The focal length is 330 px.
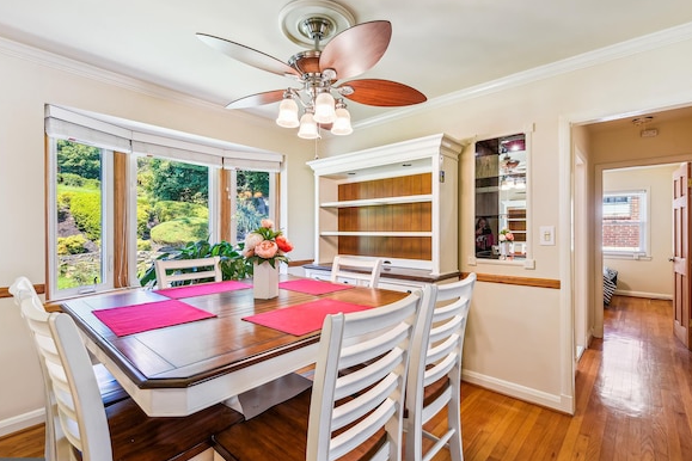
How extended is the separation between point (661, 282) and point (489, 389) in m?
5.11

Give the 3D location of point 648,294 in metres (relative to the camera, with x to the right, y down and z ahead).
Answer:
(5.16, 1.09, 5.66)

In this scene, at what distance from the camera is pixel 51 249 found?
2.35 metres

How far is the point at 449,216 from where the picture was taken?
8.94 ft

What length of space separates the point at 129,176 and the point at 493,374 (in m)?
3.40

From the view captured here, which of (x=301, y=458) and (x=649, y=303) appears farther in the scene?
(x=649, y=303)

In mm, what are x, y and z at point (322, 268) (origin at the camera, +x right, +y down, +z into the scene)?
(-235, 370, 3250)

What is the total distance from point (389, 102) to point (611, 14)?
1282mm

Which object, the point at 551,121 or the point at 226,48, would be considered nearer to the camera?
the point at 226,48

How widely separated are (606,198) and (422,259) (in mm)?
5138

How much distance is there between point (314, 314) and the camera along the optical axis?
147 centimetres

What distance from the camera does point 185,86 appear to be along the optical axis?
2666 millimetres

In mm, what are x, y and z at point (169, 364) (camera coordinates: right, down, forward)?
(-508, 386, 951)

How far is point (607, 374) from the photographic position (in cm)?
288

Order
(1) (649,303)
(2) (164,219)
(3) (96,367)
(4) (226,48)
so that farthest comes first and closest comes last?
(1) (649,303), (2) (164,219), (3) (96,367), (4) (226,48)

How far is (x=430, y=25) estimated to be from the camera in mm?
1856

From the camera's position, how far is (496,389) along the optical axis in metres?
2.60

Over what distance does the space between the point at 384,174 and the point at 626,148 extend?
107 inches

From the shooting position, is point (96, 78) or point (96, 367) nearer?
point (96, 367)

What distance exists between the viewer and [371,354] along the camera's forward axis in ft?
3.08

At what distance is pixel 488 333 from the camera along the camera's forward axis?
266 cm

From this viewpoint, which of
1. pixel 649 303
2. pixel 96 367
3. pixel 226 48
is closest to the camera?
pixel 226 48

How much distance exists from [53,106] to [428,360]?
282 cm
